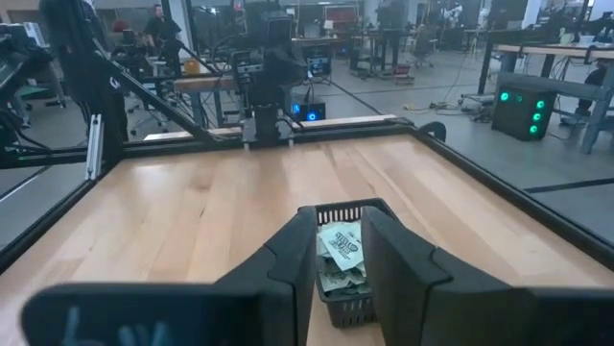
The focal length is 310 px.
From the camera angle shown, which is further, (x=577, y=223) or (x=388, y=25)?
(x=388, y=25)

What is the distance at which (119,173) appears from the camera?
65.0 centimetres

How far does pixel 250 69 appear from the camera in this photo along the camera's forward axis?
0.54 meters

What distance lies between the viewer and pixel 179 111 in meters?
0.73

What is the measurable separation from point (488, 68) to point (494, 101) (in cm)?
71.4

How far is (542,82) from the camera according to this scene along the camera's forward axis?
288.0 cm

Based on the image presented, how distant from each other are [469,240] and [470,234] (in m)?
0.02

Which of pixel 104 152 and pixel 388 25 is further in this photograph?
pixel 388 25

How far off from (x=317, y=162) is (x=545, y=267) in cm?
41.6

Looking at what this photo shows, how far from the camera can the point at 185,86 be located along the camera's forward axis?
1.91 m

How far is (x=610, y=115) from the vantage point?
2734 mm

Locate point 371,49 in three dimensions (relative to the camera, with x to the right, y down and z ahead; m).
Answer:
(0.941, -1.812, 4.542)

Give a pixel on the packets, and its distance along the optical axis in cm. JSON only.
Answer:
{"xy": [341, 252], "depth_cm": 32.2}

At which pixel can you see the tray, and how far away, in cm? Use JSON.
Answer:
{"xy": [338, 209], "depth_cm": 39.9}

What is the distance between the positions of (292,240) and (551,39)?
3683 mm

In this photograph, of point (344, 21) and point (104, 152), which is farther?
point (344, 21)

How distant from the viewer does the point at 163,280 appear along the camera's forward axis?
0.36 m

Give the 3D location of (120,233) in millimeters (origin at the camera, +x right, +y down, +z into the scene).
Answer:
(-274, 88, 449)

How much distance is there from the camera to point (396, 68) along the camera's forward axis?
14.815ft
